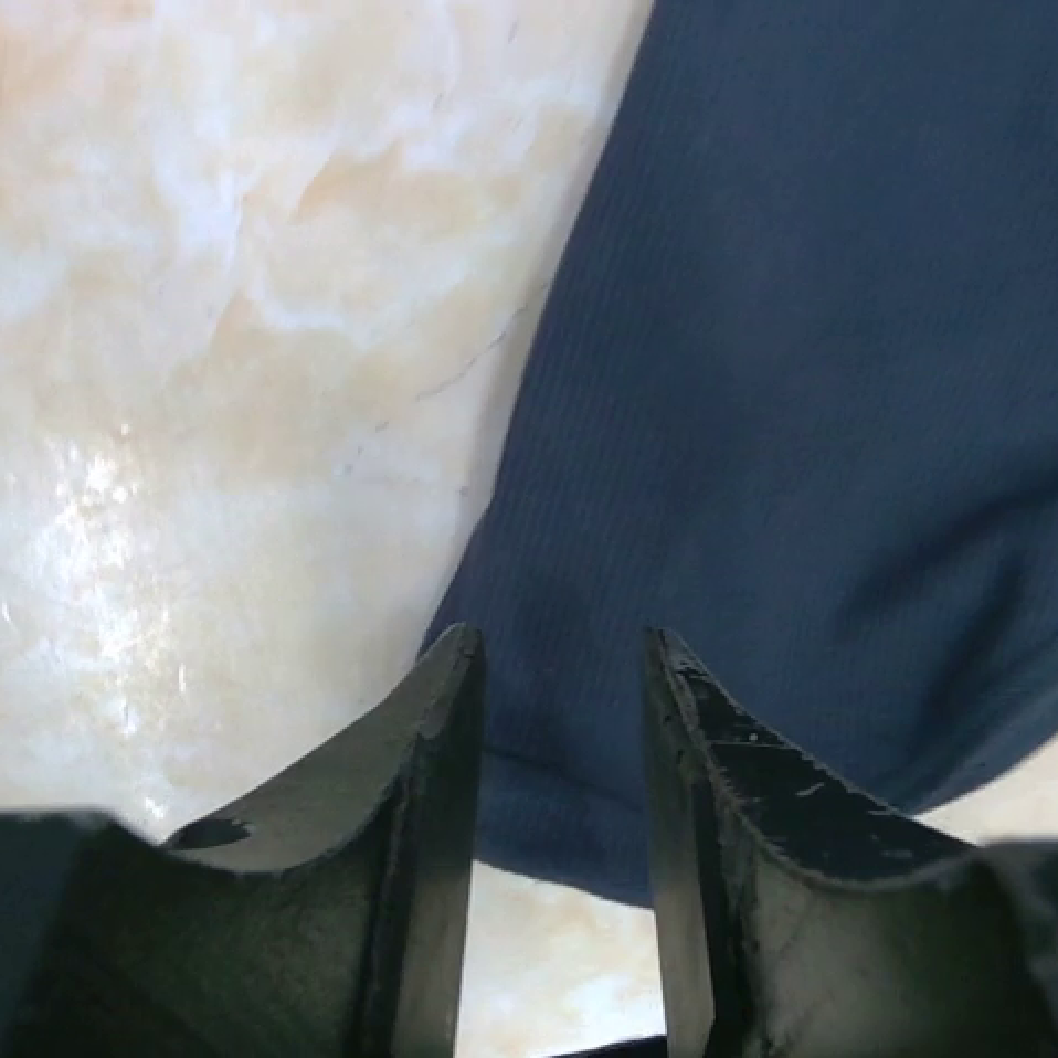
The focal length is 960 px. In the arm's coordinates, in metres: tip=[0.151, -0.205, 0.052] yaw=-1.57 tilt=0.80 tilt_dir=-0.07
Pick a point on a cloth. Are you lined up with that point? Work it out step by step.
Cloth: at (955, 392)
Spot straight below the gripper: (546, 621)
Error right in the picture ≈ 0.075 m
Error up in the picture ≈ 0.044 m
Picture right, in the arm's axes = (cos(yaw), sin(yaw)) = (cos(-1.57), sin(-1.57)) = (0.001, -1.000)
Picture up, in the arm's axes = (-sin(yaw), cos(yaw)) = (1.000, 0.001)
Move = error right * picture right + error up * picture up = 0.075 * (0.001, -1.000) + 0.044 * (1.000, 0.001) = (0.044, -0.075) m
Goal = tip + move = (0.151, -0.205) + (0.044, -0.075) = (0.195, -0.280) m
Distance to move = sqrt(0.044^2 + (-0.075)^2) = 0.087 m
Lined up (within 0.02 m)? 0.087 >= 0.02, so no
